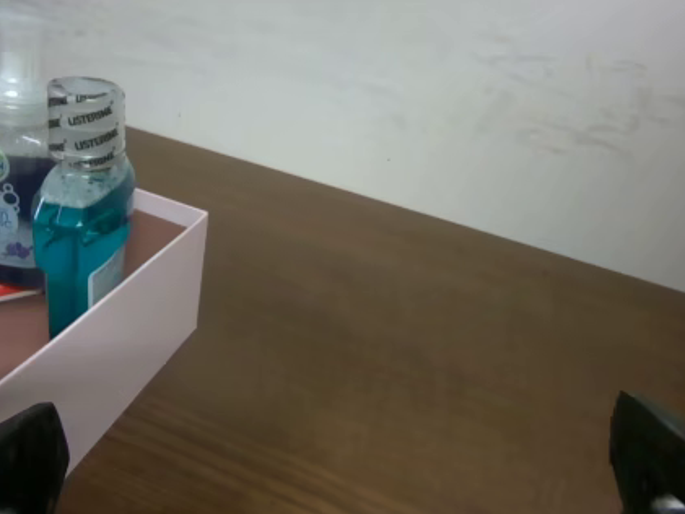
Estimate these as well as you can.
left/right distance from the fingertips to the bottle at (85, 199)
Give it in cm. -> Something like 10.3 cm left.
Distance of the bottle at (85, 199) from the lens in cm? -> Maybe 23.1 cm.
Along the gripper's forward direction, how far do the fingertips have left to the box at (85, 371) in cm? -> 12.1 cm in the pointing direction.
What lateral correction lines the TCP up with the box at (85, 371) in cm? -> It comes to 10.7 cm left.
